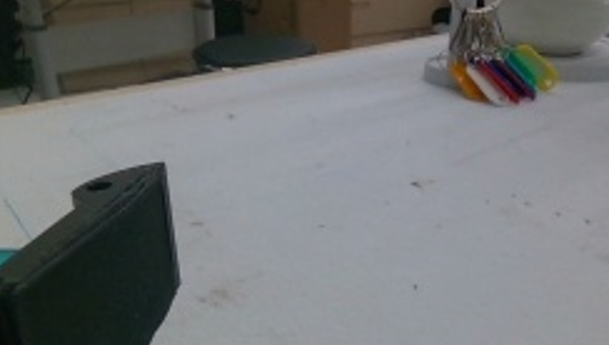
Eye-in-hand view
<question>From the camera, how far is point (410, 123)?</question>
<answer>37.8 cm.</answer>
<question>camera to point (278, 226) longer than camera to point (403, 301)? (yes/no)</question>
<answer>Yes.</answer>
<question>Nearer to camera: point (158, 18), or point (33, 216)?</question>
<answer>Point (33, 216).</answer>
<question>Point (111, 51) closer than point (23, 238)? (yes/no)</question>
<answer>No.</answer>
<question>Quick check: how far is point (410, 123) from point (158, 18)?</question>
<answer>188.9 cm.</answer>
